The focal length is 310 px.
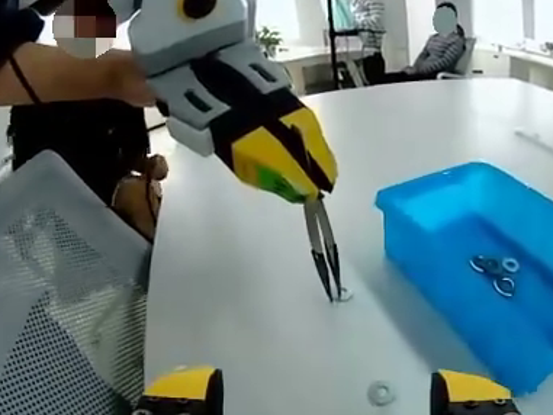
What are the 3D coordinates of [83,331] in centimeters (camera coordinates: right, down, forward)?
(-15.6, 8.9, 19.1)

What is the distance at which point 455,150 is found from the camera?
0.366 metres

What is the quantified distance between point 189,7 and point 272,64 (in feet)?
0.221

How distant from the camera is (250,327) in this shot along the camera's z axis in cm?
19.9

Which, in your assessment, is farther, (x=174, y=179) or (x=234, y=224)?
(x=174, y=179)

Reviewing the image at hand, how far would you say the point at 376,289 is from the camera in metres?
0.202

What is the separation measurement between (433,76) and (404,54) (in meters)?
2.370

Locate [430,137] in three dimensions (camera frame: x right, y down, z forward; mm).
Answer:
(228, -112, 416)

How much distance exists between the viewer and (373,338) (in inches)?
6.65

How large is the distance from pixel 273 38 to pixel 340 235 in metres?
3.169

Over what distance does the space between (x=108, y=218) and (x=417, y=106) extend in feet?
1.898

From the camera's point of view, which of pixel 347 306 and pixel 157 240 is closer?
pixel 347 306

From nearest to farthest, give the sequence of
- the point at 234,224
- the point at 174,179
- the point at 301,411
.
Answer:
the point at 301,411 → the point at 234,224 → the point at 174,179

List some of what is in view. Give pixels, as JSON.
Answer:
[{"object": "tweezers", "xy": [324, 245]}]

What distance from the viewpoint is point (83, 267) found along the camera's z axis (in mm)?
234

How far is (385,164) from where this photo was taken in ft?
1.186

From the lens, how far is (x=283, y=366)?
0.167 m

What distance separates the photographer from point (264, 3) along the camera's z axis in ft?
10.979
